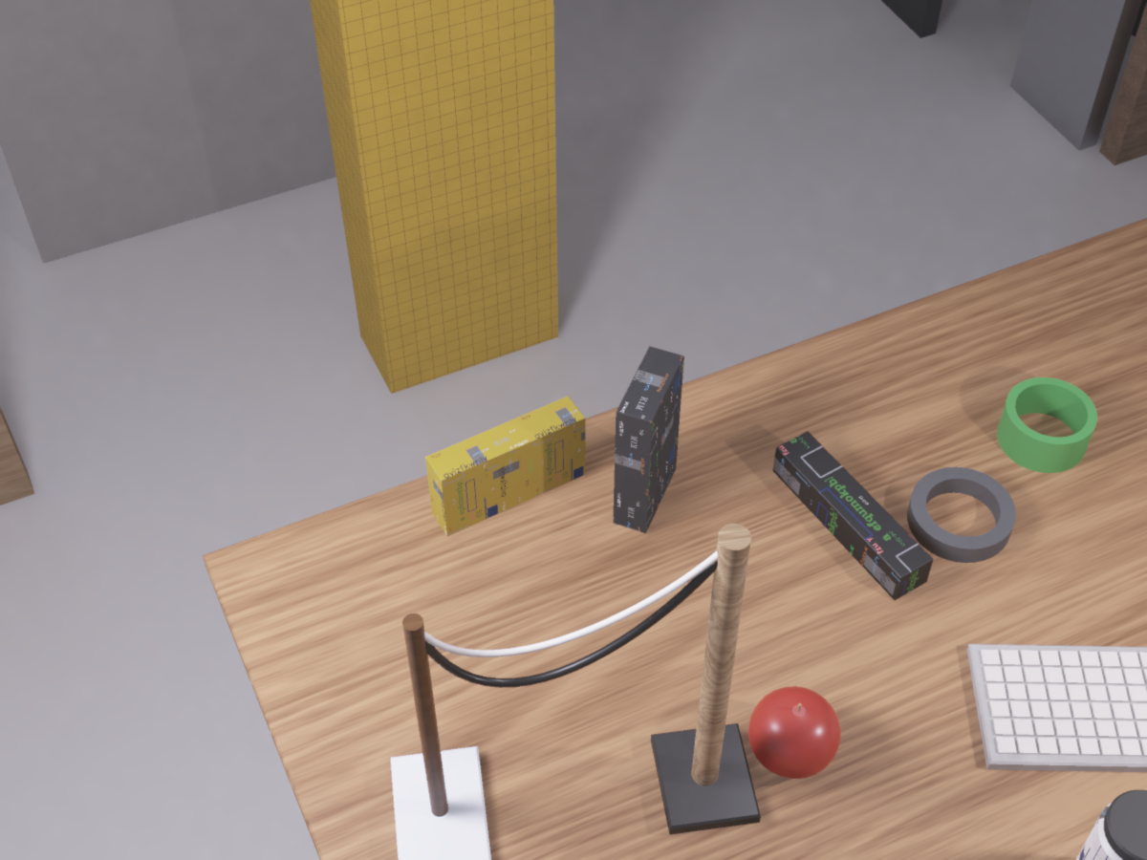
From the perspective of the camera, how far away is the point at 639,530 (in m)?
1.619

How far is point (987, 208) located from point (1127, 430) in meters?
1.749

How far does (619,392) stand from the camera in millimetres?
3022

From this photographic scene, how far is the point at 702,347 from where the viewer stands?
3100mm

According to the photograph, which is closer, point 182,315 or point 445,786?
point 445,786

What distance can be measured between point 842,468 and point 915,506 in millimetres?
84

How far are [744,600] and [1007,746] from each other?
28.8 cm

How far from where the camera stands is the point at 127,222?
3279 mm

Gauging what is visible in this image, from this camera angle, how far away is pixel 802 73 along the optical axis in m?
3.683

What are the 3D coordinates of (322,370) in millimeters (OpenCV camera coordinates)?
(-492, -117, 3062)

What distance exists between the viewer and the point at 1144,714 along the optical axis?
145.9 centimetres

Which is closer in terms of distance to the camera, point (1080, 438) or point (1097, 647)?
point (1097, 647)

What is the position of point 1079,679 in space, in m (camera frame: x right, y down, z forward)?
(0.481, 0.237, 1.484)

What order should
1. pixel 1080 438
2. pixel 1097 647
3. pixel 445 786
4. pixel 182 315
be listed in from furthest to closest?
pixel 182 315 → pixel 1080 438 → pixel 1097 647 → pixel 445 786

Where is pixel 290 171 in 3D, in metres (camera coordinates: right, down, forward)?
(-0.612, -0.558, 3.372)

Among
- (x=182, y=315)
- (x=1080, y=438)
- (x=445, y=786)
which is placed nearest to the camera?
(x=445, y=786)

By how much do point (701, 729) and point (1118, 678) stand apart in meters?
0.431

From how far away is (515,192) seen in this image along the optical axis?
9.138ft

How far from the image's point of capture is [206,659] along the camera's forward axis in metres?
2.628

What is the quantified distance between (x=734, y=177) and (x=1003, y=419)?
6.048ft

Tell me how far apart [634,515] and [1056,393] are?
19.25 inches

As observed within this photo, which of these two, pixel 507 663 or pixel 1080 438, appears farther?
pixel 1080 438

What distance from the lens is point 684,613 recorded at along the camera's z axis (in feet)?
5.100
